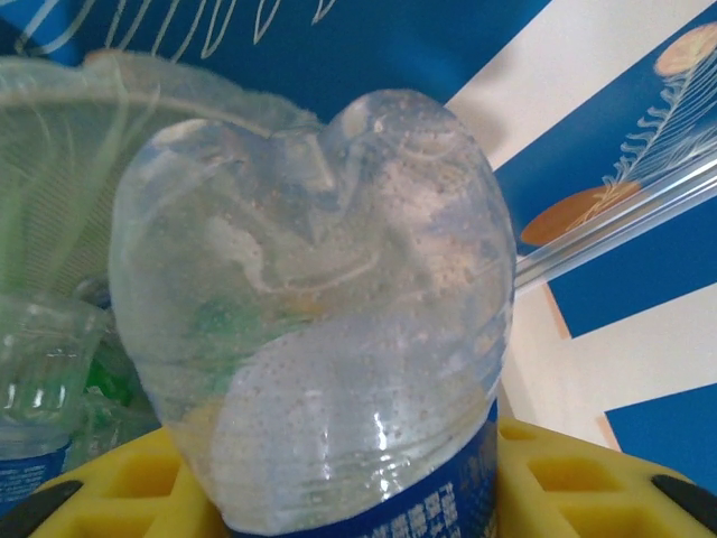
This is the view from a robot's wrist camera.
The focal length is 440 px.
Question: Work out how far the spot at pixel (513,161) is from the camera's viewpoint.
(A) 45.9 centimeters
(B) 27.7 centimeters
(C) 76.2 centimeters
Answer: (A)

Question: Compute the depth of the spot at pixel (515,439) in camera coordinates.
(A) 15.7 centimeters
(B) 10.9 centimeters
(C) 7.5 centimeters
Answer: (C)

Question: distance from camera to the spot at pixel (596,241)?
(A) 15.7 centimeters
(B) 63.3 centimeters
(C) 39.7 centimeters
(D) 24.9 centimeters
Answer: (B)

Question: Find which of the spot at pixel (108,226) and the spot at pixel (383,428) lies farther from the camera.
(A) the spot at pixel (383,428)
(B) the spot at pixel (108,226)
Answer: (B)

Question: Please tell me the depth of the spot at pixel (58,458) as seen from the camera.
(A) 12.7 centimeters
(B) 22.4 centimeters
Answer: (B)

